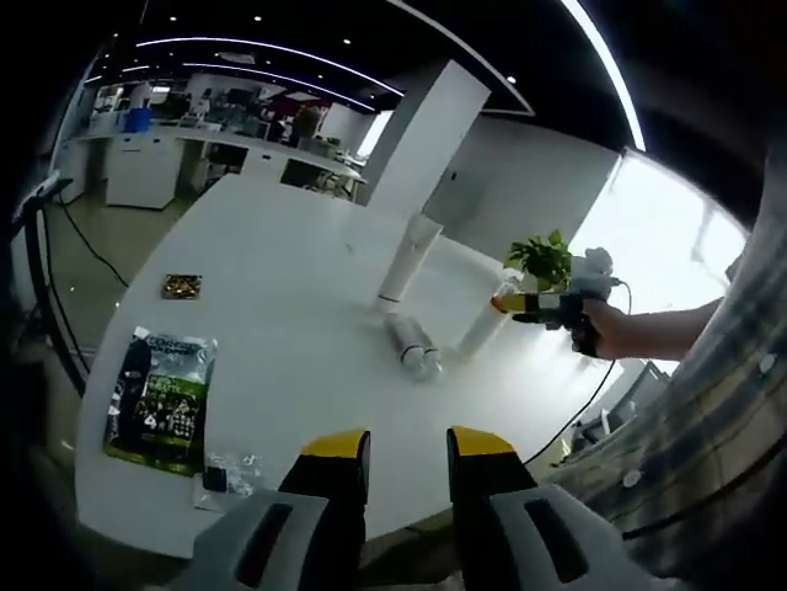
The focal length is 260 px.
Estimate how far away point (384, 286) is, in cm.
44.5
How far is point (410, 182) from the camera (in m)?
2.635
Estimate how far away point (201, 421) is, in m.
0.166
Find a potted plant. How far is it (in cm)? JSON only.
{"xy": [542, 259], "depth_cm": 102.6}
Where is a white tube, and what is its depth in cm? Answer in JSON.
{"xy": [422, 233], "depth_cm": 39.7}
